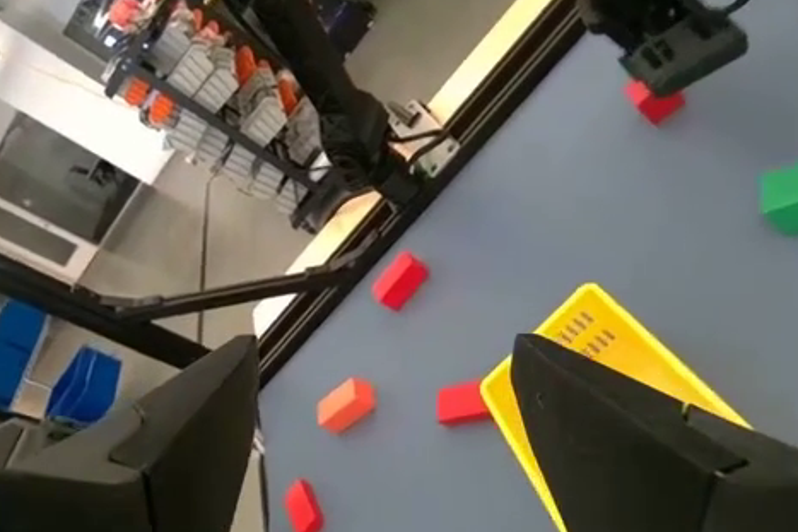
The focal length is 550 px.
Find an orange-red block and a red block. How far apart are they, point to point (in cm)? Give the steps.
Orange-red block: at (347, 404), depth ≈ 58.0 cm
Red block: at (404, 276), depth ≈ 61.2 cm
Offset across the image ≈ 14.8 cm
Depth offset = 61.2 − 58.0 = 3.2 cm
Distance = √(offset across the image² + depth offset²) = √(14.8² + 3.2²) = 15.1 cm
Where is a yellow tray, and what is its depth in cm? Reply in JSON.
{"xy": [590, 325], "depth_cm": 39.1}
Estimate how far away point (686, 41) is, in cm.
33.5
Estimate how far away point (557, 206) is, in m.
0.52
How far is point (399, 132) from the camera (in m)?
0.79
